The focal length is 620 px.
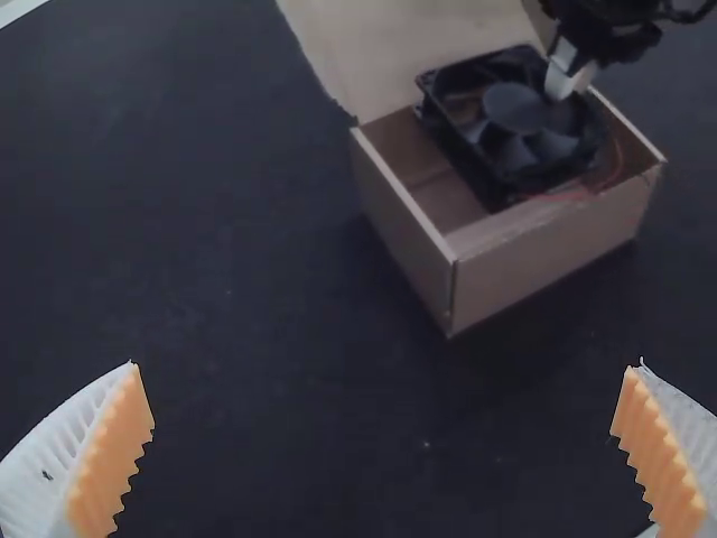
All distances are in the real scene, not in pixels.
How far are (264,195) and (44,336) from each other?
0.219 metres

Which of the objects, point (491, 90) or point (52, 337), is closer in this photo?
point (491, 90)

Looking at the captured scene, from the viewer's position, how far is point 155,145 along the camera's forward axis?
0.524m

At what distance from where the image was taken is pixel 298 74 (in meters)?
0.563

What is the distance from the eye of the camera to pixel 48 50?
0.650 metres

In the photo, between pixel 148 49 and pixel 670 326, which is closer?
pixel 670 326

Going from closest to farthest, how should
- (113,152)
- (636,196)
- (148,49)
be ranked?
1. (636,196)
2. (113,152)
3. (148,49)

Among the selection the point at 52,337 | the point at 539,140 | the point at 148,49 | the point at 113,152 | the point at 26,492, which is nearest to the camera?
the point at 26,492

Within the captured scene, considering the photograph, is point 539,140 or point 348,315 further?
point 348,315

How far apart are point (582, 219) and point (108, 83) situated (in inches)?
20.28

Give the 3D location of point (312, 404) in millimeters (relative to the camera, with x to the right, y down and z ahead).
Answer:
(-48, 79, 389)

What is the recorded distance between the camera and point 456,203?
46.6 cm

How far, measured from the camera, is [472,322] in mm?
404

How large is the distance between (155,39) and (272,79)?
0.192 metres

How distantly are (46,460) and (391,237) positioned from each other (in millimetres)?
338

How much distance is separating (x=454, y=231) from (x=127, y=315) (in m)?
0.254

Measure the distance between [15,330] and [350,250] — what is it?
29.3cm

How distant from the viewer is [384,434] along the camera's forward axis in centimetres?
37.7

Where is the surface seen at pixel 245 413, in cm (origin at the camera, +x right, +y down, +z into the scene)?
(-9.2, 8.7, 38.7)

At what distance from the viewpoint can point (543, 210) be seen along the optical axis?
0.458 meters

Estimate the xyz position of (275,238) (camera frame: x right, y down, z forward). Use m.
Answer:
(-0.084, -0.032, 0.460)

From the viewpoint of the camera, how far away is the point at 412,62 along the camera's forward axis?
403 mm

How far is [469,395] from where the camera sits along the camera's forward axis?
387 mm
